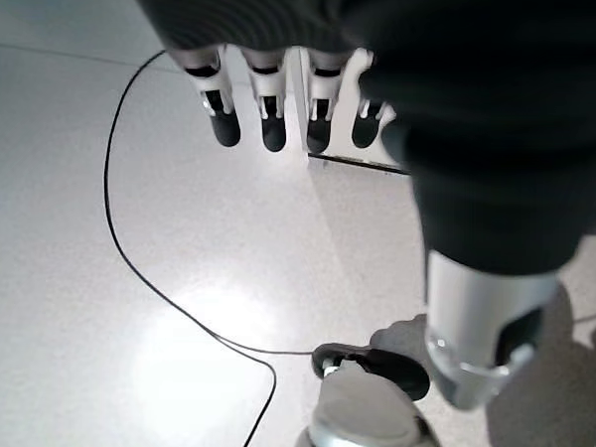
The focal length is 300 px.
From the surface at column 336, row 257 to the surface at column 313, row 399 it is 0.27 m.
From the surface at column 530, row 383 to the surface at column 416, row 361 it is 0.18 m.
From the surface at column 349, row 277 to the surface at column 585, row 288 it is 0.41 m.
